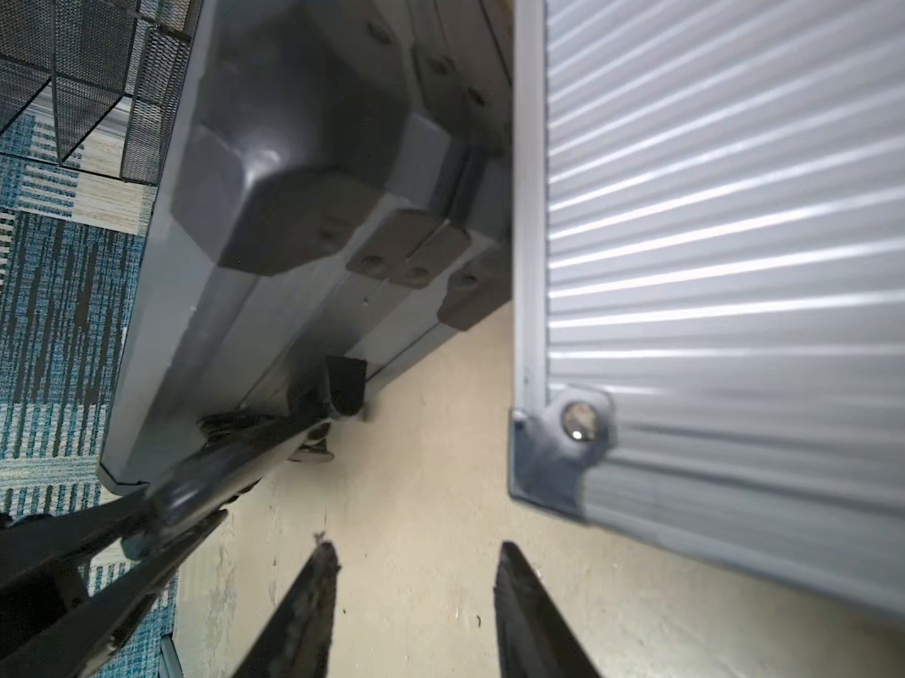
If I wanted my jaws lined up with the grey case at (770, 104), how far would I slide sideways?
right 1.9 inches
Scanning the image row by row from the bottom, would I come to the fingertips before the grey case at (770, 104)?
yes
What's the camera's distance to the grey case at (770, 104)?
2.3 inches
